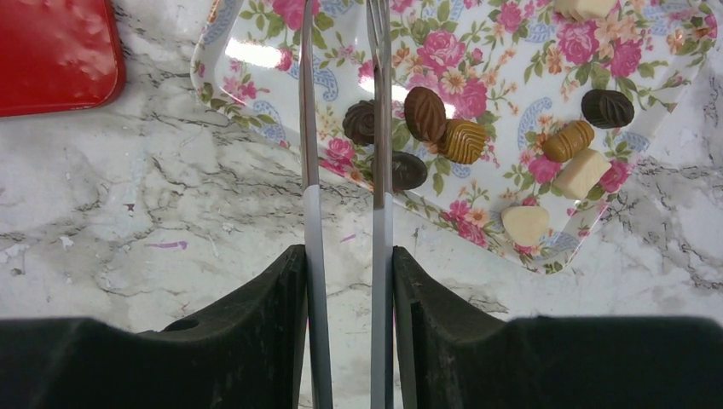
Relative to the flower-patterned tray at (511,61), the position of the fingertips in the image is lower.
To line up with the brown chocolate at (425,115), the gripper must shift right.
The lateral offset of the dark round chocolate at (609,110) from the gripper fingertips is 174 mm to the right.
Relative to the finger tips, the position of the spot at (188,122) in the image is higher.
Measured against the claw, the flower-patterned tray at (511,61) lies right.
